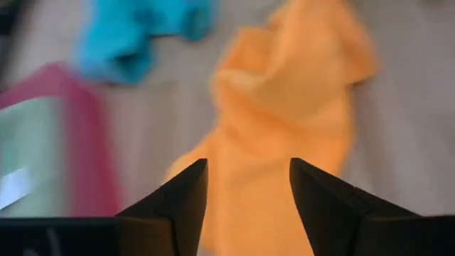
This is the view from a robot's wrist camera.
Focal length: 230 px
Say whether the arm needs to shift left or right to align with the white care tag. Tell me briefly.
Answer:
Left!
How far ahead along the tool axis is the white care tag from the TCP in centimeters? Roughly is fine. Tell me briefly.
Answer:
Close to 12 cm.
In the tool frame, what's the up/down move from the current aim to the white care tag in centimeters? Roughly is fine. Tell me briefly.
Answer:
8 cm down in the wrist view.
